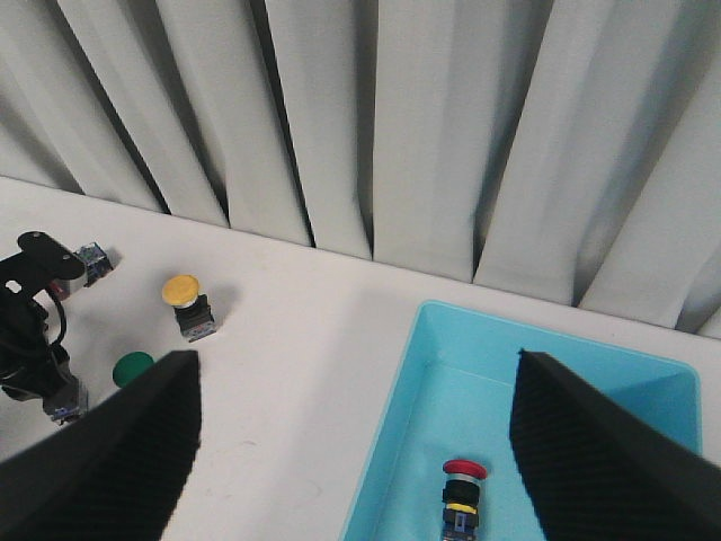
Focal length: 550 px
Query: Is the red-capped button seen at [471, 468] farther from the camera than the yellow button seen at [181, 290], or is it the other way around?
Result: The yellow button
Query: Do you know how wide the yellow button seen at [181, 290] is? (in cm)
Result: 3.8 centimetres
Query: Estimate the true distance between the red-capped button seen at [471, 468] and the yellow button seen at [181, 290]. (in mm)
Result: 334 millimetres
